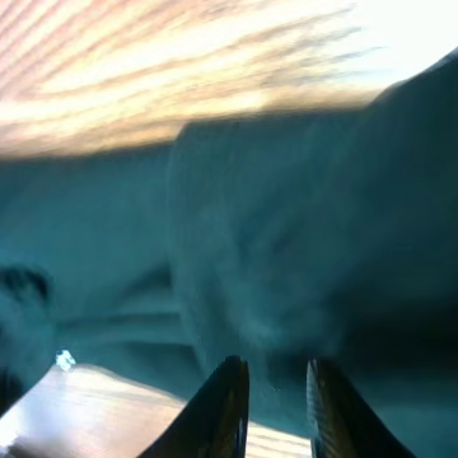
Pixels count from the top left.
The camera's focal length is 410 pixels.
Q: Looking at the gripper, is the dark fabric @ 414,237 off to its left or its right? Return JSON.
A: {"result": "right"}
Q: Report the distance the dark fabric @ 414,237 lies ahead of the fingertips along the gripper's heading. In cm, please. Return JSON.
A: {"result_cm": 4.0}
